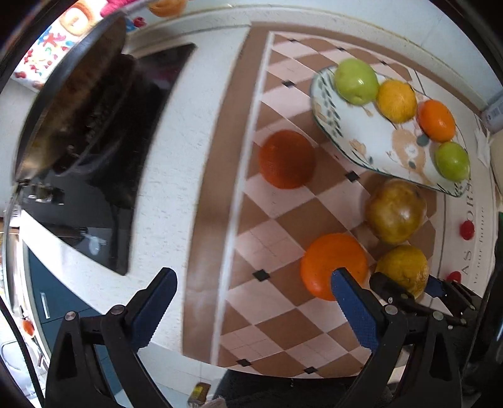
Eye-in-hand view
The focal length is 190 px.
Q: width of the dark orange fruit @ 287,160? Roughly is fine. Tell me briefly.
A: Probably around 0.05m.
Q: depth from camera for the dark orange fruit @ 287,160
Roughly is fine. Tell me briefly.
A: The dark orange fruit @ 287,160 sits about 0.15m away.
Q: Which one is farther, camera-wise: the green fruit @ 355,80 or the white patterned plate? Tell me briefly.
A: The white patterned plate is farther.
